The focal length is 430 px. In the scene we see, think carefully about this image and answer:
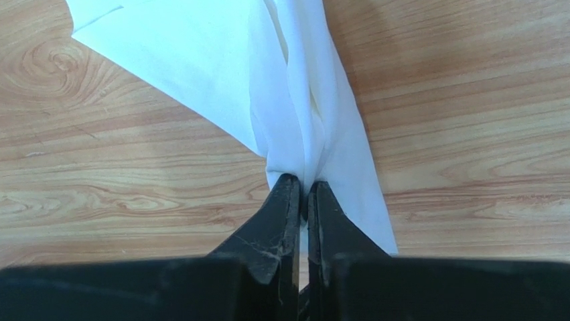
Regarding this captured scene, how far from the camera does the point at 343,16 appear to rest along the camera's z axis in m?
0.17

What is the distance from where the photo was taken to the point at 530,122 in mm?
164

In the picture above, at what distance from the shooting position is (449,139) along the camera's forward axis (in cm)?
17.9

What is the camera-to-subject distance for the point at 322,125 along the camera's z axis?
14.2 centimetres

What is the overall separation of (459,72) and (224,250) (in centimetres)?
12.2

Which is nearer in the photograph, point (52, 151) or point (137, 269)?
point (137, 269)

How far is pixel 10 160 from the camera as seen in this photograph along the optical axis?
294 millimetres

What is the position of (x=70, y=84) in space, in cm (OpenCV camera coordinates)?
(-11.6, -4.2, 24.0)

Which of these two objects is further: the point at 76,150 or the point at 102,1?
the point at 76,150

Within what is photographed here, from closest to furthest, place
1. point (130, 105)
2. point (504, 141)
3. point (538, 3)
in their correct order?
point (538, 3) < point (504, 141) < point (130, 105)

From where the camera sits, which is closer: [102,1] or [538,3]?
[538,3]

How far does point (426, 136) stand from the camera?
0.18 metres

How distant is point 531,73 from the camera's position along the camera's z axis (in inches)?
6.09

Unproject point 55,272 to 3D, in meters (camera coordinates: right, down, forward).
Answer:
(-0.018, 0.009, 0.036)

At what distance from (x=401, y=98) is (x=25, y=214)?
28.0 centimetres

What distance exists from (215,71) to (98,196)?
0.436 ft

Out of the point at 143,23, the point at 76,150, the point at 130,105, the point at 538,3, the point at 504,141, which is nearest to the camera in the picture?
the point at 538,3

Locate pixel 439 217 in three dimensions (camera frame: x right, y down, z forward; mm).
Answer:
(73, 27, 200)

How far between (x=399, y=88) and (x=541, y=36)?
55 millimetres

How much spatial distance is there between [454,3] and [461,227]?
0.10 meters

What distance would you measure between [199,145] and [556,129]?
16.5 centimetres

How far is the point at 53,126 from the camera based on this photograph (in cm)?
26.2

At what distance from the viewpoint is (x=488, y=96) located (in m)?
0.17
